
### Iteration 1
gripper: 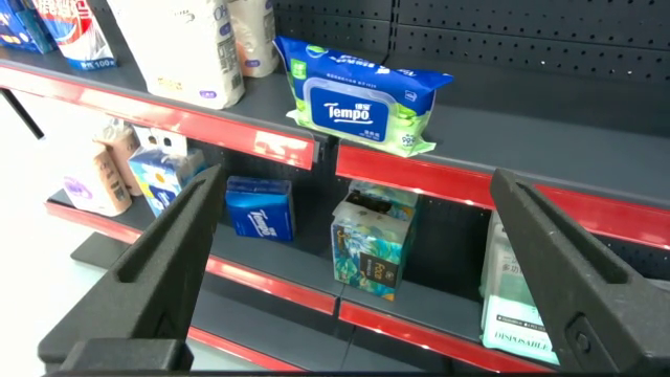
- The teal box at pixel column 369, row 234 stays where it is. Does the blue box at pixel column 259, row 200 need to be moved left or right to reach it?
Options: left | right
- right

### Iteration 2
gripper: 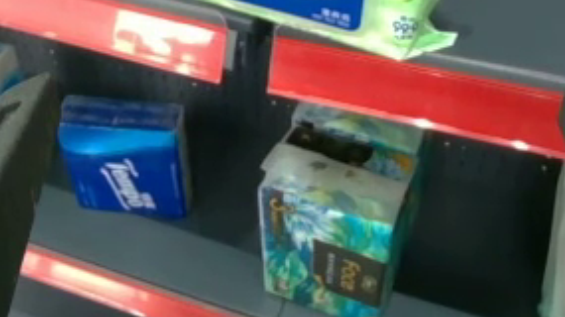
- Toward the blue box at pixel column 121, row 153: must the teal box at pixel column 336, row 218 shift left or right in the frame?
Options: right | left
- left
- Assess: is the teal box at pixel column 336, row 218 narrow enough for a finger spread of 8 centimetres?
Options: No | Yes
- No
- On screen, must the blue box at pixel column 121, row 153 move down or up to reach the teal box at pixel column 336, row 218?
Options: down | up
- down
